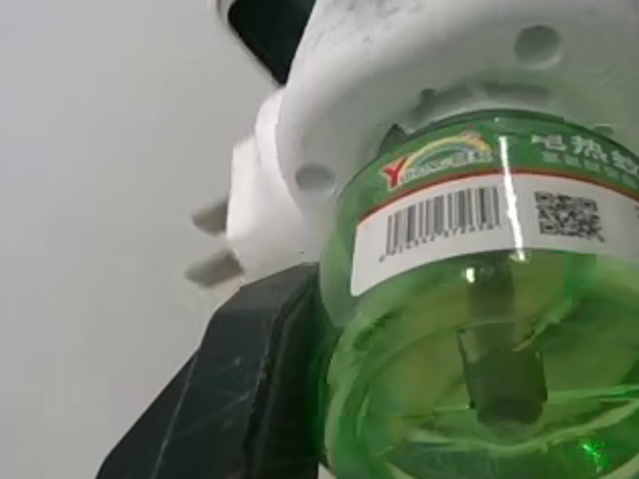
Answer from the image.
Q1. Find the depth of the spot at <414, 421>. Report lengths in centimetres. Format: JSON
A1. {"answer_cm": 7.8}

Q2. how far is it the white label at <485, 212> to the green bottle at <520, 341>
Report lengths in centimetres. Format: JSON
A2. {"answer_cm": 1.2}

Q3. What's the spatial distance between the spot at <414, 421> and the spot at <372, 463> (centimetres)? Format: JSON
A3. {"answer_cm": 0.7}

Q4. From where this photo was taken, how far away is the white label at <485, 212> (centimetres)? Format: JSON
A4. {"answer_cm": 7.1}

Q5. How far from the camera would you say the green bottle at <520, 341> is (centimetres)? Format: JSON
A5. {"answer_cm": 7.1}

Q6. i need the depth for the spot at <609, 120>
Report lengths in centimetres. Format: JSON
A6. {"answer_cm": 8.8}

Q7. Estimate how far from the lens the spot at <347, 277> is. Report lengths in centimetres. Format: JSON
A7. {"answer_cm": 7.8}

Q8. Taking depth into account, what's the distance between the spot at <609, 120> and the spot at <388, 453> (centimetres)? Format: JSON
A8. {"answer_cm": 4.4}

